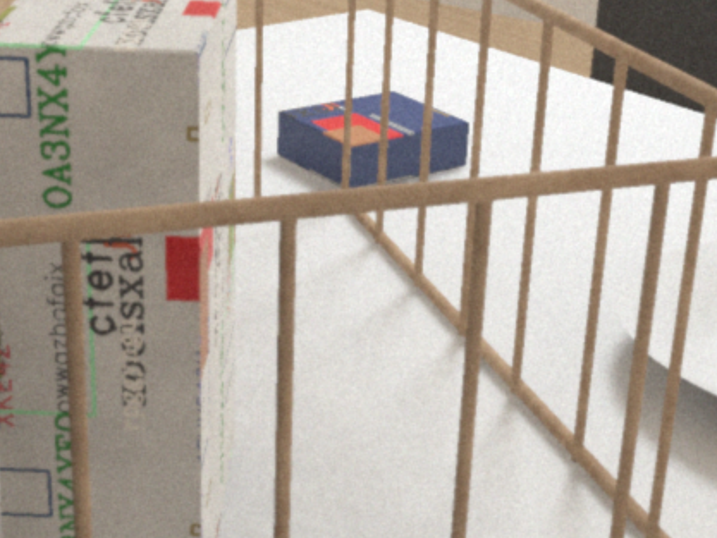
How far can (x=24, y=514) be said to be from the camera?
0.386m

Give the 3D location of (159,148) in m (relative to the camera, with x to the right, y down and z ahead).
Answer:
(-0.050, -0.030, 0.341)

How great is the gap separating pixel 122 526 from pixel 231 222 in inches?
5.23

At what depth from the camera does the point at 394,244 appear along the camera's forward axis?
64.6cm

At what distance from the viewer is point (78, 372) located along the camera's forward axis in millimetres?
294

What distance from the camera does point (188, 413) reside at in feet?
1.222

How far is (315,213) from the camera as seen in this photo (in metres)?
0.297

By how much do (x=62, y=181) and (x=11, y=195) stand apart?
0.046 feet

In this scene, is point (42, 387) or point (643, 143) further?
point (643, 143)

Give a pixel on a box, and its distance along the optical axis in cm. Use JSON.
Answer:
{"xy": [324, 140], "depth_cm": 73.3}

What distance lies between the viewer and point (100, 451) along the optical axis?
0.378m

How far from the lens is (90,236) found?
0.923 ft

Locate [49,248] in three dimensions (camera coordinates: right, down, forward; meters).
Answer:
(-0.080, -0.005, 0.353)

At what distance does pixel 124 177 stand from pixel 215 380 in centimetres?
8.9

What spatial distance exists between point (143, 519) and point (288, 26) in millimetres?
710

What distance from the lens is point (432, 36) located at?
0.573 meters
